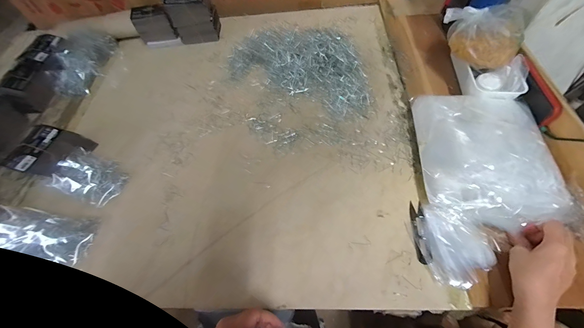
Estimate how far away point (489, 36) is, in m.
0.476
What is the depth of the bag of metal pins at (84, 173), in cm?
52.2
